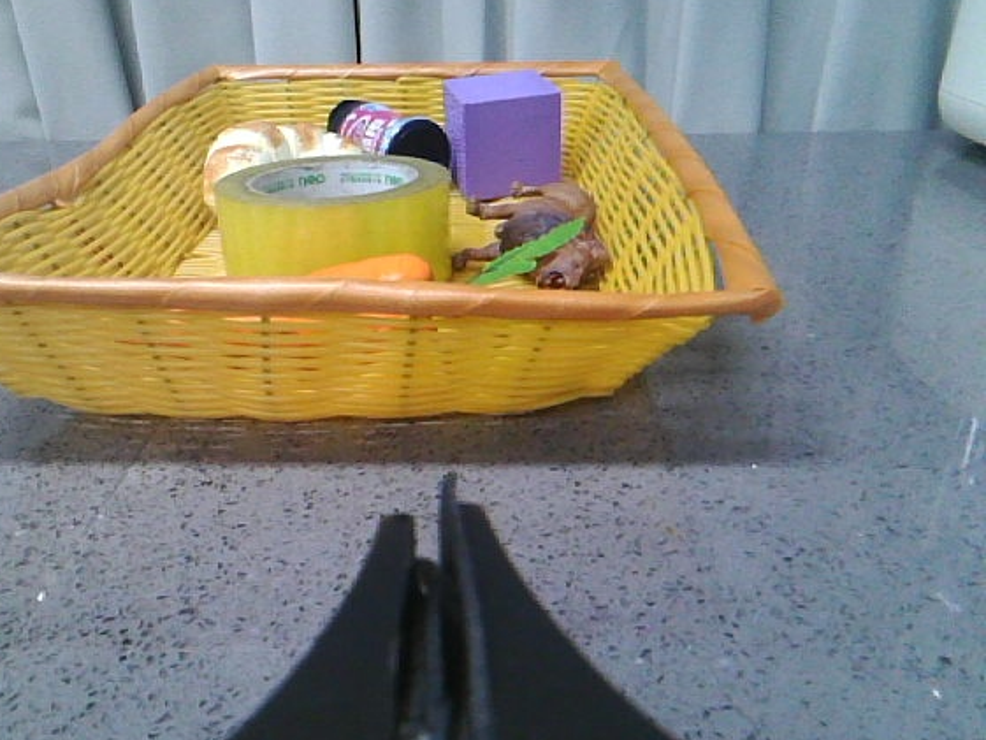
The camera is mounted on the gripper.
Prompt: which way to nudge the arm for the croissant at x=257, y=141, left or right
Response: Left for the croissant at x=257, y=141.

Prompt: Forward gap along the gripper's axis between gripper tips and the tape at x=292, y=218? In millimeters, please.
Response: It's 259 mm.

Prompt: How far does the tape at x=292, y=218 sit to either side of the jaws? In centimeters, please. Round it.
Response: Looks like 6 cm left.

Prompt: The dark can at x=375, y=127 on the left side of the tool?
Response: yes

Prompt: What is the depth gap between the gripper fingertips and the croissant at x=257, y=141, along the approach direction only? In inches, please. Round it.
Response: The croissant at x=257, y=141: 16 in.

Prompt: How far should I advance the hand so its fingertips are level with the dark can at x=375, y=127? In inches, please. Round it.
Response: I'd say 17 in.

